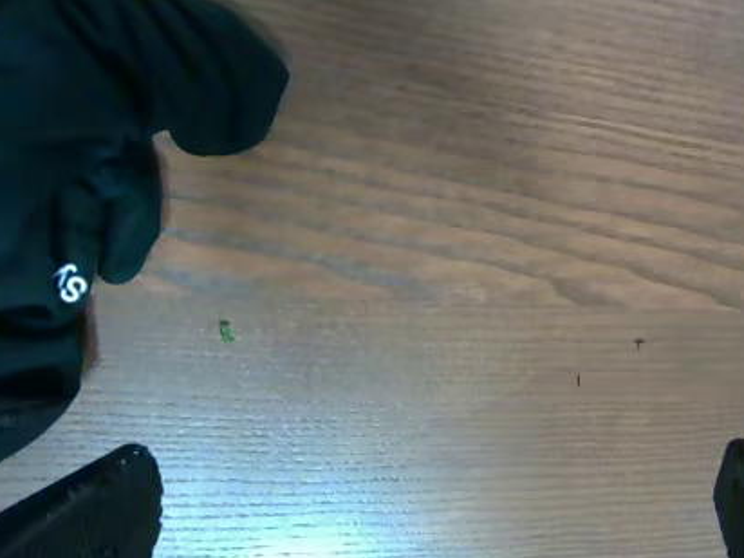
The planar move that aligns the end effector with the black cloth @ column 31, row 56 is 0.116 metres left and 0.052 metres up.
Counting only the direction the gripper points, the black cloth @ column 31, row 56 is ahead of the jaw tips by 0.109 metres.
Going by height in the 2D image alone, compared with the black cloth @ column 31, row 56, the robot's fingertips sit lower.
